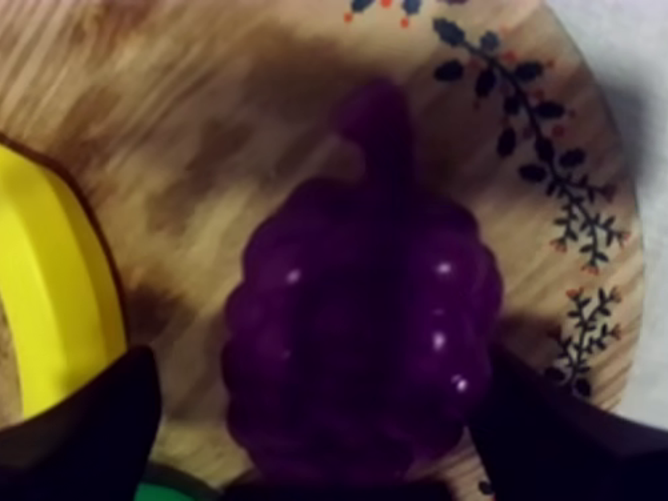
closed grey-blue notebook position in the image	Not in this picture
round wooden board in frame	Yep
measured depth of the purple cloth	Can't see any purple cloth
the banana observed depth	13.8 cm
